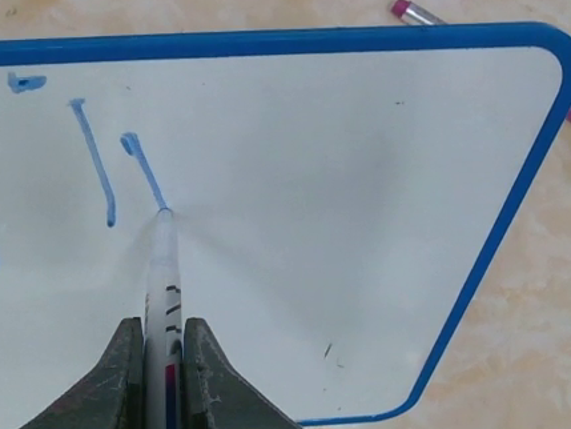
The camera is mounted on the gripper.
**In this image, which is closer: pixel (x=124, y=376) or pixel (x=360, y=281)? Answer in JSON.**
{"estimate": "pixel (x=124, y=376)"}

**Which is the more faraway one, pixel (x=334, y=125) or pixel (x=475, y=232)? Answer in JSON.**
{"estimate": "pixel (x=475, y=232)"}

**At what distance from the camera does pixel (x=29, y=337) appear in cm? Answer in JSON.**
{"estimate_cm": 21.7}

